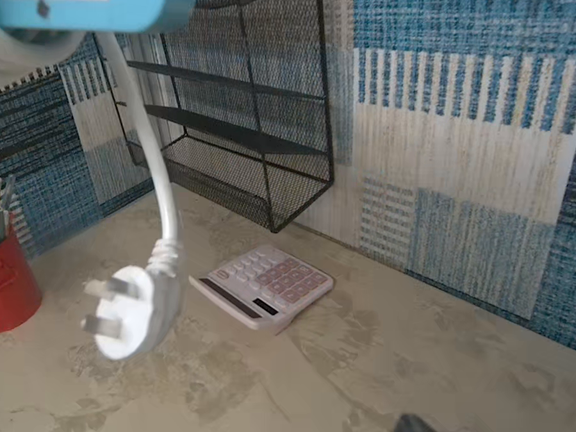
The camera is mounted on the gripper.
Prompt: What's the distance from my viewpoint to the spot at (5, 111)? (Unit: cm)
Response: The camera is separated from the spot at (5, 111) by 61 cm.

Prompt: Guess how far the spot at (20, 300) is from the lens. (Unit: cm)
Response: The camera is separated from the spot at (20, 300) by 52 cm.

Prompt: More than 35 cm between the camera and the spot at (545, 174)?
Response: yes

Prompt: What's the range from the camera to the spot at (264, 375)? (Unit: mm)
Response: From the lens, the spot at (264, 375) is about 471 mm away.

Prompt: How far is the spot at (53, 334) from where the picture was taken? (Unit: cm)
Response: Along the camera's viewing axis, the spot at (53, 334) is 52 cm out.

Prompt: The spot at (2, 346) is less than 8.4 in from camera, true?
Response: no

